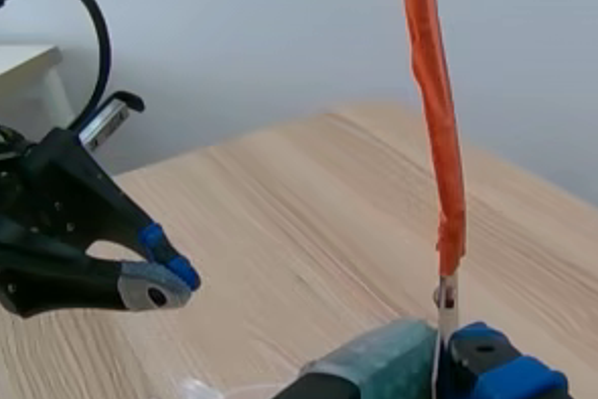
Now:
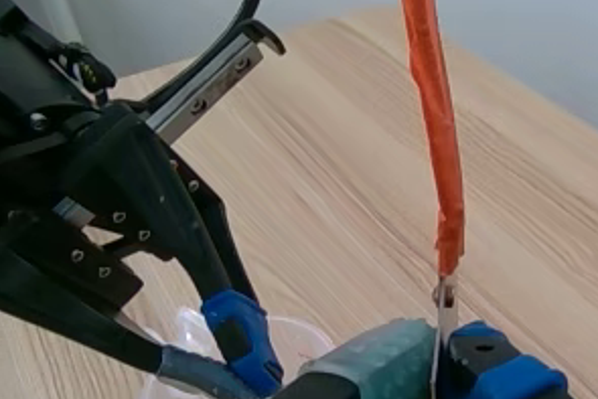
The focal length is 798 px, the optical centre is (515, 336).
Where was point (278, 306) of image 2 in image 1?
[278, 379]
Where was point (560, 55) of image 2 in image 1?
[549, 140]
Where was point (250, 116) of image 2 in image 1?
[249, 204]
